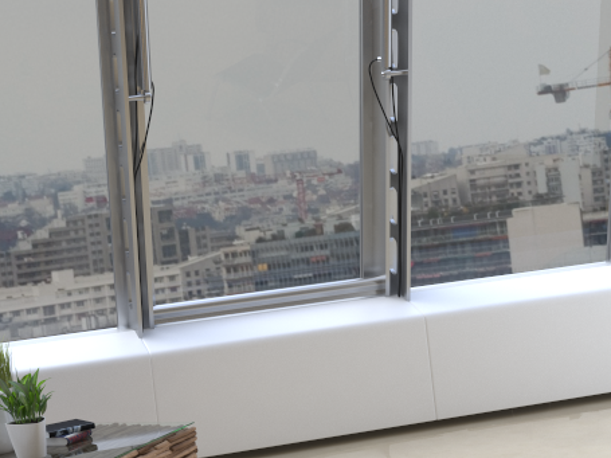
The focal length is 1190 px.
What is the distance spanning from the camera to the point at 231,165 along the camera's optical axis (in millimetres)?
6580

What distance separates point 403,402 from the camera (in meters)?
6.59

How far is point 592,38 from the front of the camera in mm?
7133

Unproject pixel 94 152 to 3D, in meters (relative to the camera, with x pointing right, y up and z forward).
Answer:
(-1.12, 0.41, 6.29)

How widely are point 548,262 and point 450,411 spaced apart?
1300mm

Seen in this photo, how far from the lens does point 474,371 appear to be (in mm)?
6729

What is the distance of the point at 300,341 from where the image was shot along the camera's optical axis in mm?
6402

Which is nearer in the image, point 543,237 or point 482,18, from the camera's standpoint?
point 482,18

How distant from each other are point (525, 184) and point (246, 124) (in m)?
1.79

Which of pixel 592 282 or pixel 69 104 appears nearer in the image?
pixel 69 104

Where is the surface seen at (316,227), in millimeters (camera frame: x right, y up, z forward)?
(57, 8, 6859)

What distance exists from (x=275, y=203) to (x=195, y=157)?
0.55 meters

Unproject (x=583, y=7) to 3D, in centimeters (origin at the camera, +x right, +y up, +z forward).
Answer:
(157, 127, 706)

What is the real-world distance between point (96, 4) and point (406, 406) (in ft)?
8.93

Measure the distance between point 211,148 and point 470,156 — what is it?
1.56 m

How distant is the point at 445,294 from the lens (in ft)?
22.7

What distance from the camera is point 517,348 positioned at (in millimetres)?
6811

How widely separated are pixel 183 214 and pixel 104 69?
0.94m

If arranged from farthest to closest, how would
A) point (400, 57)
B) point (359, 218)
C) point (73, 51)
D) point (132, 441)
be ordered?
point (359, 218), point (400, 57), point (73, 51), point (132, 441)

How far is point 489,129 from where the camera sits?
7.07 meters

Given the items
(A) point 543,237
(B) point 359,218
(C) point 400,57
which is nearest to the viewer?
(C) point 400,57

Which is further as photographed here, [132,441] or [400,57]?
[400,57]

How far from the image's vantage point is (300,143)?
6.68m
